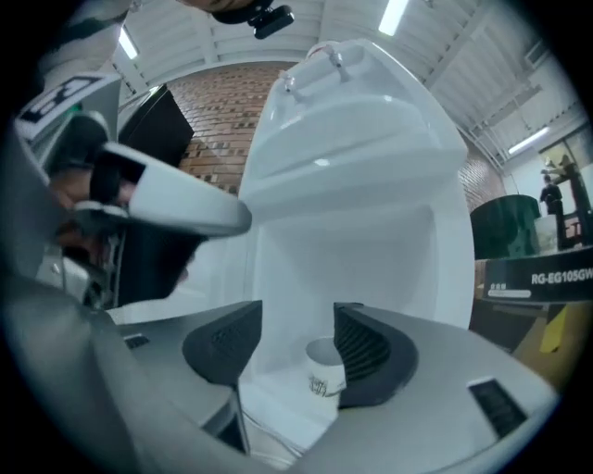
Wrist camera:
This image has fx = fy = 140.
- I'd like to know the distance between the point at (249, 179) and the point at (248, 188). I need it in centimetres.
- Around 2 cm
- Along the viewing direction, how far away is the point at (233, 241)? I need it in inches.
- Around 9 in
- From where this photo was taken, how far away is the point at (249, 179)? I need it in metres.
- Around 0.22 m
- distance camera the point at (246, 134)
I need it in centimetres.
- Around 72 cm
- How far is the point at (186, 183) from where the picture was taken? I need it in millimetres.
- Around 69 mm
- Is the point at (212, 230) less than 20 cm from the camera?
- Yes
